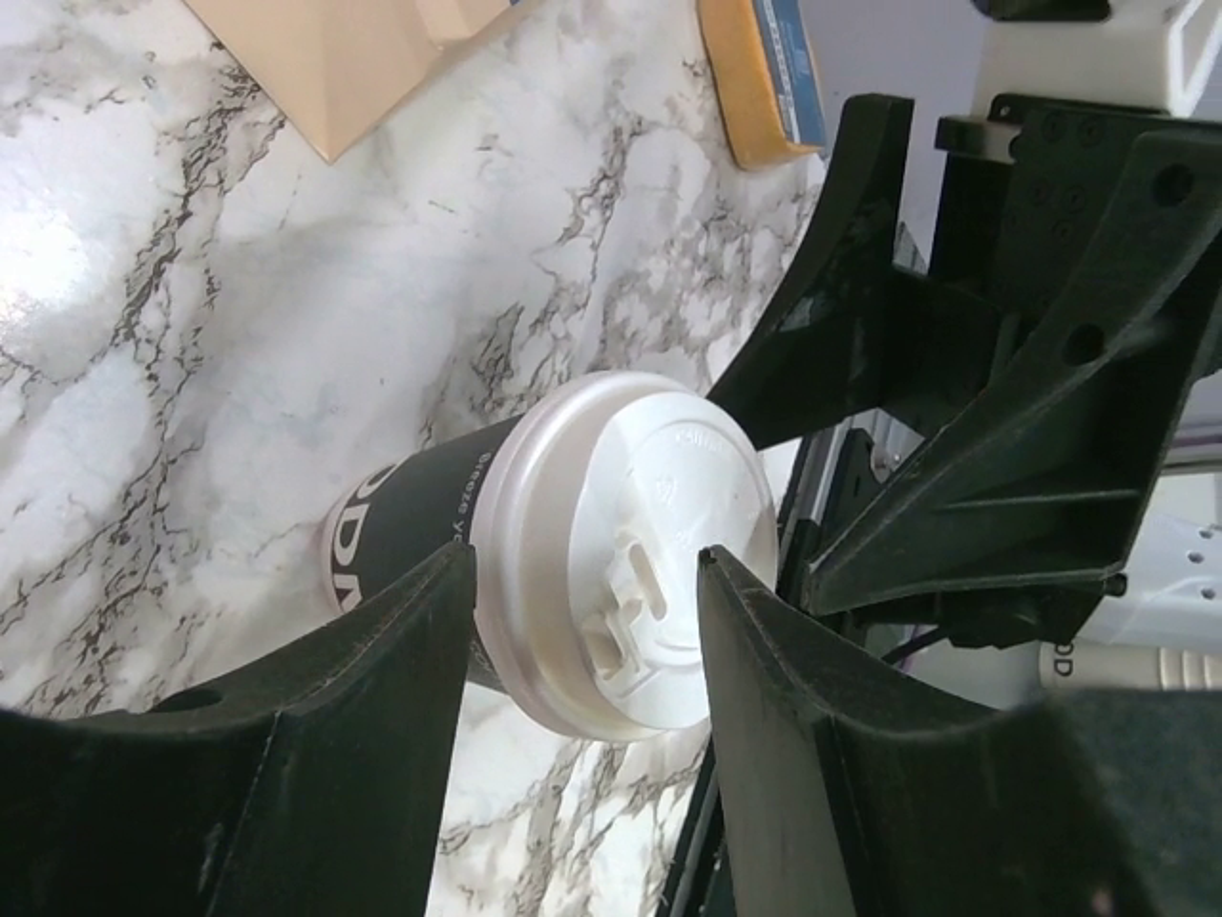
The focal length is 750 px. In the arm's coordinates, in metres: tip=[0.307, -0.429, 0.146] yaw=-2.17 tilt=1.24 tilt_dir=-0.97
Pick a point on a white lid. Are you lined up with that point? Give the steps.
White lid: at (625, 476)
Going straight down, the gripper lands at: (566, 563)
Offset right in the picture ≈ 0.013 m
Offset up in the picture ≈ 0.018 m
Picture right, in the arm's axes = (cos(yaw), sin(yaw)) = (cos(-2.17), sin(-2.17)) = (-0.564, -0.826)
Picture up, in the arm's axes = (-sin(yaw), cos(yaw)) = (0.826, -0.564)
Move = offset right × picture right + offset up × picture up = 0.013 × (-0.564, -0.826) + 0.018 × (0.826, -0.564) = (0.008, -0.021) m
Goal = tip + move = (0.307, -0.429) + (0.008, -0.021) = (0.315, -0.450) m
Distance to move = √(0.008² + (-0.021)²) = 0.022 m
Lined up (within 0.02 m)? 0.022 ≥ 0.02, so no
